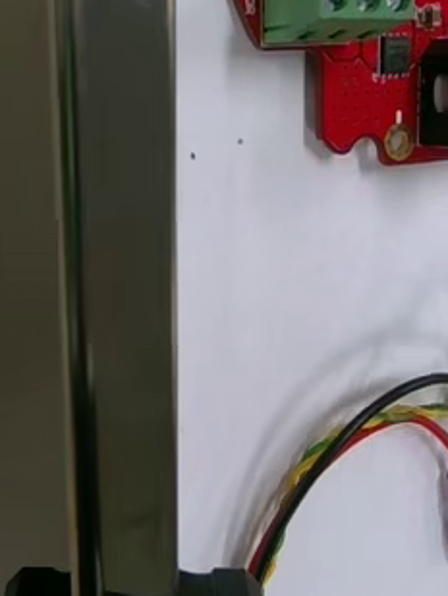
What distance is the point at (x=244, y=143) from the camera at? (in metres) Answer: ~0.129 m.
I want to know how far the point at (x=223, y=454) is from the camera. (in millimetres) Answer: ~143 mm.
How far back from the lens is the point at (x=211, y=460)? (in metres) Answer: ~0.142 m.
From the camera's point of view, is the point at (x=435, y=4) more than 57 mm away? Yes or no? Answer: Yes.
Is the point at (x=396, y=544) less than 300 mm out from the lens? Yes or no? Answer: Yes.
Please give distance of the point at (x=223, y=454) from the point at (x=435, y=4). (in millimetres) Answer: ~92 mm.
